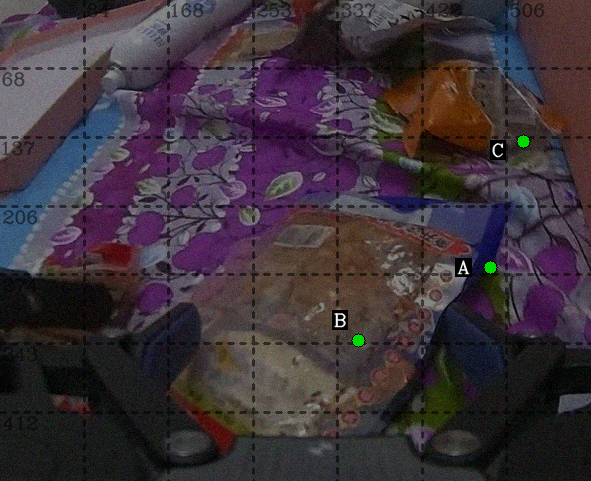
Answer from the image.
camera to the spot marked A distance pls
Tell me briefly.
The depth is 17.8 centimetres.
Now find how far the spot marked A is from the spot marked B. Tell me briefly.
About 7.7 centimetres apart.
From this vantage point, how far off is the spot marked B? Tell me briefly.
Approximately 13.5 centimetres.
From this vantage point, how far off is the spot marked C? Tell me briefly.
Roughly 23.2 centimetres.
